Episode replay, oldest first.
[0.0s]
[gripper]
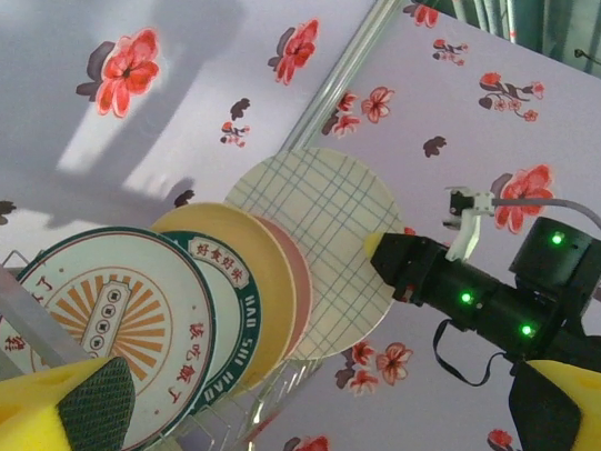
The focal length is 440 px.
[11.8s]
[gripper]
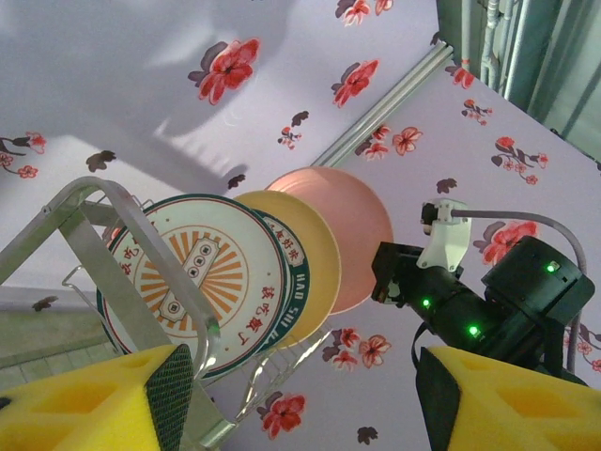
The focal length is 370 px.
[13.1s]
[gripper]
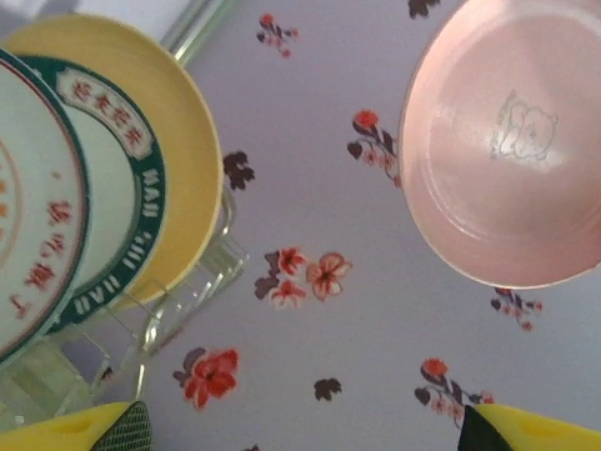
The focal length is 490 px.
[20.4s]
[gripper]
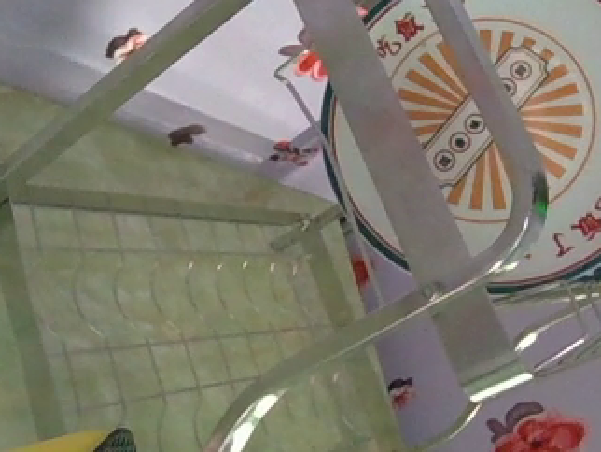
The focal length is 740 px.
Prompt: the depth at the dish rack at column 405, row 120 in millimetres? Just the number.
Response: 340

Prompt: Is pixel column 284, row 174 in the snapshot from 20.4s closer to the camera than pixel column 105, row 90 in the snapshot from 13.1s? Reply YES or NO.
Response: NO

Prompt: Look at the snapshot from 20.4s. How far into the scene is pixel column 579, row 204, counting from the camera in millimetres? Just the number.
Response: 359

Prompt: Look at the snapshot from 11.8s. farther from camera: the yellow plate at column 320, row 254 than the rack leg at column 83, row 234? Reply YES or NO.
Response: YES

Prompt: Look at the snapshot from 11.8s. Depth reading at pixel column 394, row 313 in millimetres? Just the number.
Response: 756

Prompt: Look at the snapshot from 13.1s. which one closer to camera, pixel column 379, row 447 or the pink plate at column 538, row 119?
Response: pink plate at column 538, row 119

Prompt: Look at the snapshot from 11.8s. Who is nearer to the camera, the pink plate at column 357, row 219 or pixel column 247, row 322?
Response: pixel column 247, row 322

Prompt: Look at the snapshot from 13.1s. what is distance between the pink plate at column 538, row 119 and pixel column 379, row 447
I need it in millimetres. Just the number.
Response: 513

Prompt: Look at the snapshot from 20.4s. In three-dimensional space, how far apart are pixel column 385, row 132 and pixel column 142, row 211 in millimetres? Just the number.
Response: 355

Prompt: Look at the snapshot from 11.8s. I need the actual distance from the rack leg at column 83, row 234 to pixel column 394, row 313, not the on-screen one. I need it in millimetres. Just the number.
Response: 601

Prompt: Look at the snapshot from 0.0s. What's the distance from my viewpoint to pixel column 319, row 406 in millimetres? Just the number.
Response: 775

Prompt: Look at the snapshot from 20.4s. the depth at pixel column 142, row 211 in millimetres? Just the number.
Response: 653

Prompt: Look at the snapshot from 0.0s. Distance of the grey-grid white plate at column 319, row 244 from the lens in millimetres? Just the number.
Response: 530

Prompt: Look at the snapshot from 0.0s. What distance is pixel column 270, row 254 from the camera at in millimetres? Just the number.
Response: 428

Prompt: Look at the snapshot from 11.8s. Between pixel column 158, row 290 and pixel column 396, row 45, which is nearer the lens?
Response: pixel column 158, row 290

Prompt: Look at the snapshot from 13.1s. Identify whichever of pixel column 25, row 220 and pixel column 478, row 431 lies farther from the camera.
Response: pixel column 25, row 220

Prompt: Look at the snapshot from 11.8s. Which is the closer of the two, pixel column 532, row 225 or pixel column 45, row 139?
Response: pixel column 45, row 139

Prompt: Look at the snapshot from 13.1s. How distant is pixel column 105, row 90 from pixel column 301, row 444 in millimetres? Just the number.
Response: 567

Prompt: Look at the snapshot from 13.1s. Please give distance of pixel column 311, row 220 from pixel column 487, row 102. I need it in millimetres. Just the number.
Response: 395

